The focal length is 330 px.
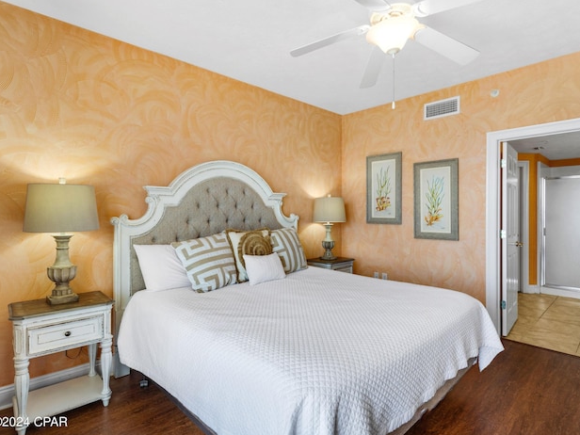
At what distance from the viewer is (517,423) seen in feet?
6.52

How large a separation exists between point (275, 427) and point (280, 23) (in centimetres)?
239

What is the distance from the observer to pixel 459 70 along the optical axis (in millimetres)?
3084

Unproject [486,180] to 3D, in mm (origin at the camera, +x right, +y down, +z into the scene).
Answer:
(1952, -370, 3271)

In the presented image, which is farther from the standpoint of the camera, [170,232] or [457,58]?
[170,232]

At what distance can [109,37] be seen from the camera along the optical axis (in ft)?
8.31

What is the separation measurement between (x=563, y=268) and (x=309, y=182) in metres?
4.34

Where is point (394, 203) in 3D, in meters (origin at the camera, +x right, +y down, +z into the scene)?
(1.28, -0.17, 4.02)

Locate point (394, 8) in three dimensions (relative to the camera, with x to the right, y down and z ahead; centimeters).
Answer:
(55, -109, 172)

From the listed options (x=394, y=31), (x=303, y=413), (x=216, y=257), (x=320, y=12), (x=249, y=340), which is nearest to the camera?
(x=303, y=413)

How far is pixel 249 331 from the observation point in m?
1.59

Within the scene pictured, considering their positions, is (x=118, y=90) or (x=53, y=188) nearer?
(x=53, y=188)

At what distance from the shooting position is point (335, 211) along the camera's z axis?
12.9 feet

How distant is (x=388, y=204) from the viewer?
4.09 metres

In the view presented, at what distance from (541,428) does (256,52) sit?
3.25 m

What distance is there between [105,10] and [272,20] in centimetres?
110

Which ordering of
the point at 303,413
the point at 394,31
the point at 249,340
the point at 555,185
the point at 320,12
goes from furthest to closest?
the point at 555,185
the point at 320,12
the point at 394,31
the point at 249,340
the point at 303,413

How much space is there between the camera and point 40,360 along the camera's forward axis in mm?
2278

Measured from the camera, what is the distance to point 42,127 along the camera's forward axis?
7.45 ft

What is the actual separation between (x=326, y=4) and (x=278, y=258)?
1909mm

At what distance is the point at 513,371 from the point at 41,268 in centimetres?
359

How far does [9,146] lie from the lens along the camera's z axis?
215 cm

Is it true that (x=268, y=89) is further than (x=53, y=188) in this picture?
Yes
